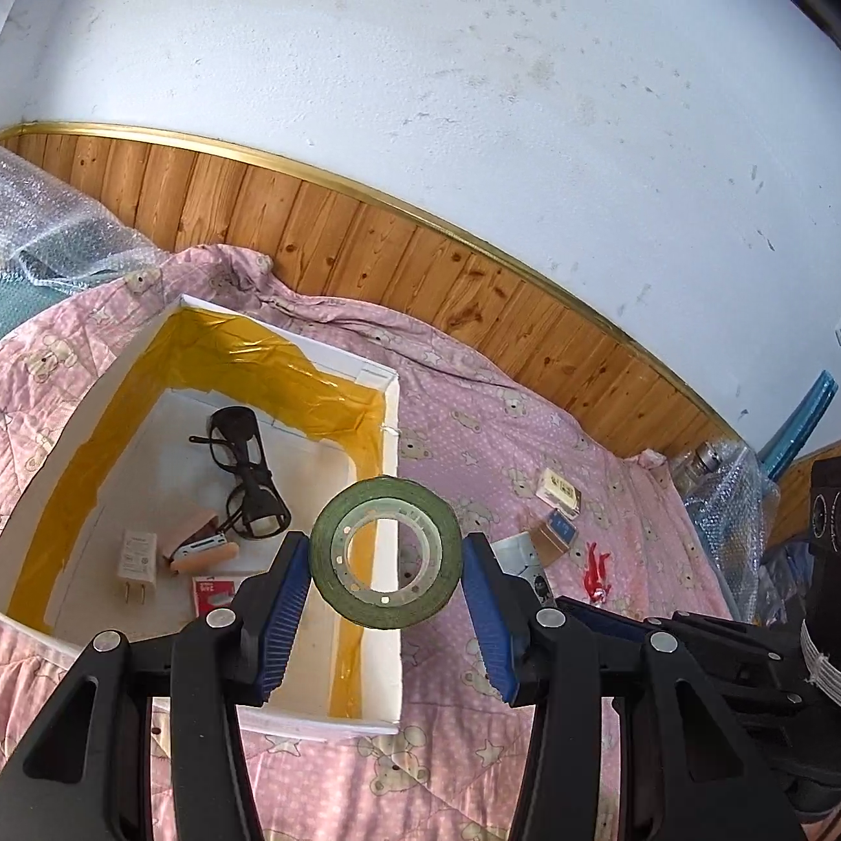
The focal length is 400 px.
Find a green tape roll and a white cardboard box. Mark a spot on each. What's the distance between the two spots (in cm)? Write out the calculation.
Green tape roll: pixel (383, 497), depth ≈ 12.9 cm
White cardboard box: pixel (160, 477), depth ≈ 31.3 cm
Gap in the image plane ≈ 20.0 cm
Depth gap = 31.3 − 12.9 = 18.4 cm
Distance = √(gap in the image plane² + depth gap²) = √(20.0² + 18.4²) = 27.2 cm
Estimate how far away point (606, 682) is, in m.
0.062
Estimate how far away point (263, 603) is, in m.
0.085
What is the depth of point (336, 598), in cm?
11.8
